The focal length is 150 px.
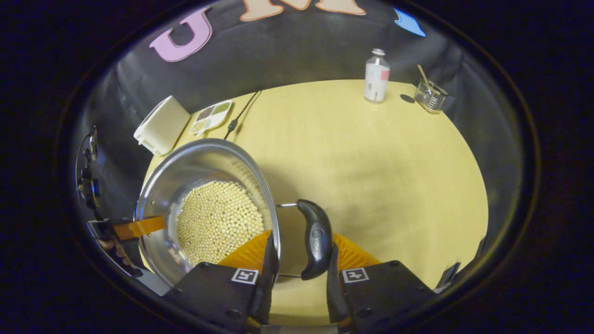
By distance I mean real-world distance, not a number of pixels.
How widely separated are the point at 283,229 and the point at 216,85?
0.559 metres

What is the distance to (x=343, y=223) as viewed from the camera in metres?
0.217

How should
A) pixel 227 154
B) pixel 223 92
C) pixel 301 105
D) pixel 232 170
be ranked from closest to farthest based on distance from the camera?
pixel 227 154, pixel 232 170, pixel 301 105, pixel 223 92

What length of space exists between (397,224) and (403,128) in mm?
258

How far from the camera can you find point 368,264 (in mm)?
72

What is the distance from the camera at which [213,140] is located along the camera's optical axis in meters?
0.167

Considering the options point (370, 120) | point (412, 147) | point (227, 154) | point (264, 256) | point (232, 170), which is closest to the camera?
point (264, 256)

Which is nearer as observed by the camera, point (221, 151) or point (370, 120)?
point (221, 151)

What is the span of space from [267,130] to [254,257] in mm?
326

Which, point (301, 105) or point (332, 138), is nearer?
point (332, 138)

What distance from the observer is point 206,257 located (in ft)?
0.521

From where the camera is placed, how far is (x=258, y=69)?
368mm

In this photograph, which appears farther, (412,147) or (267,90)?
(267,90)

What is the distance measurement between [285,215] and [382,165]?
8.17 inches

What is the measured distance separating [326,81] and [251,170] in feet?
1.575

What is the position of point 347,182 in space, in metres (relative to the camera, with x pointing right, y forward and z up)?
(0.088, 0.251, -0.024)

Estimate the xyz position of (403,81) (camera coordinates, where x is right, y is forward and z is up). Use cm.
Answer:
(43.6, 39.0, 41.5)

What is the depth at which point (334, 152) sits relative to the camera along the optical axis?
11.24 inches

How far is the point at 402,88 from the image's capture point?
374 mm

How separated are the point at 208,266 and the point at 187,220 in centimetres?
20.2

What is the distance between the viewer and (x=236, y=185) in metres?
0.212

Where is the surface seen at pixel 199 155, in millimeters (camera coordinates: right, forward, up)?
(-142, 182, 25)

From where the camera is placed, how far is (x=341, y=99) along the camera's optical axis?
369 millimetres
